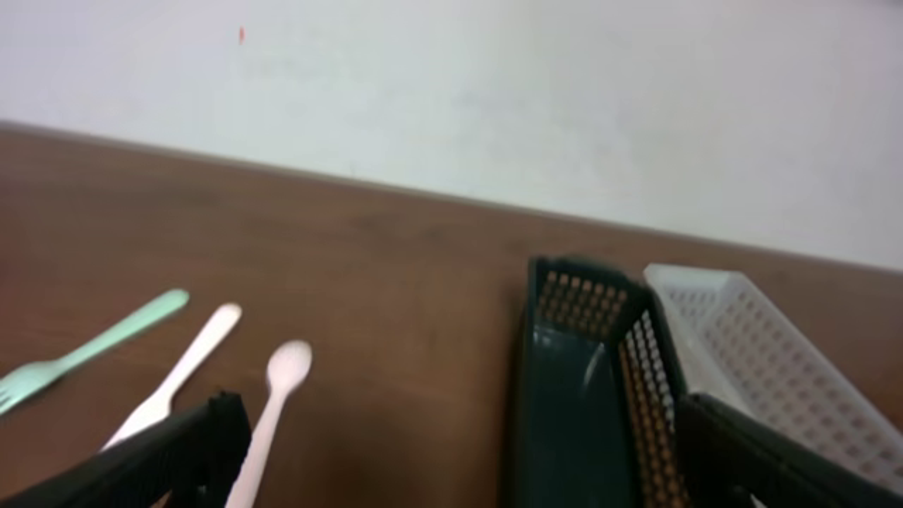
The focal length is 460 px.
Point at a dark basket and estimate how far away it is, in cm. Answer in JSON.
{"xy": [600, 387], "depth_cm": 43.7}
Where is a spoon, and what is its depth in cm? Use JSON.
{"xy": [289, 360], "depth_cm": 38.9}
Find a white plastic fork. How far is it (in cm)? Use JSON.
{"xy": [217, 326], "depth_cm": 39.9}
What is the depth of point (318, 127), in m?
0.60
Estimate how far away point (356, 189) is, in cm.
62.8
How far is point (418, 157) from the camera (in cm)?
62.9
